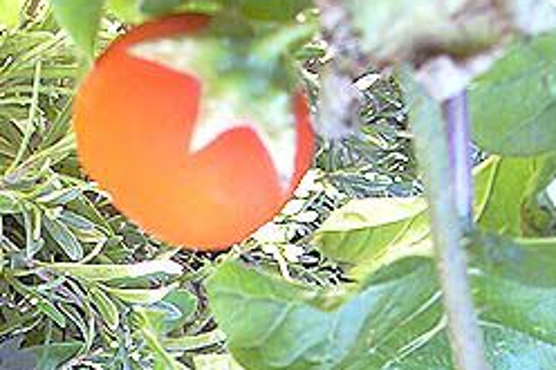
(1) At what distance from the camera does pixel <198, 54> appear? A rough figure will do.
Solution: Around 17 centimeters
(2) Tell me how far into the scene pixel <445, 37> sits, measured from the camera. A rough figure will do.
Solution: Around 16 centimeters
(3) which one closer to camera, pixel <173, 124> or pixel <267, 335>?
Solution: Pixel <173, 124>
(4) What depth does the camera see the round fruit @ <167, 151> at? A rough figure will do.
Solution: Around 17 centimeters
